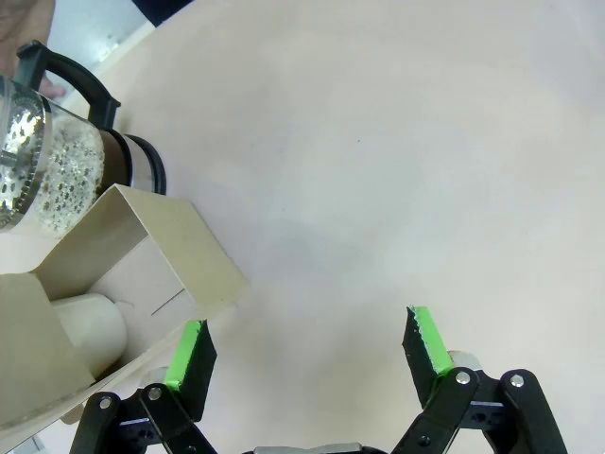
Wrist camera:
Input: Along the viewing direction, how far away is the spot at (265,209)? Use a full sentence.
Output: The camera is separated from the spot at (265,209) by 9.8 inches.
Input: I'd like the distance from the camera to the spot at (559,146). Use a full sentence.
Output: The spot at (559,146) appears at a camera distance of 8.6 inches.
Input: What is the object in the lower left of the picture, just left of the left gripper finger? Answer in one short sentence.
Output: It is an open cardboard box.
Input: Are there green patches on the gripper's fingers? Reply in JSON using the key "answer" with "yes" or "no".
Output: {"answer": "yes"}
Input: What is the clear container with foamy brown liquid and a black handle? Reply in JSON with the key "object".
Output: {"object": "French press"}
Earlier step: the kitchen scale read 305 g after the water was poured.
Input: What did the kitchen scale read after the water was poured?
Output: 305 g
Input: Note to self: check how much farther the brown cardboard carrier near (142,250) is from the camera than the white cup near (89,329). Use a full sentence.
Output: Subtracting the depth of the white cup near (89,329) from that of the brown cardboard carrier near (142,250) gives 2.2 inches.
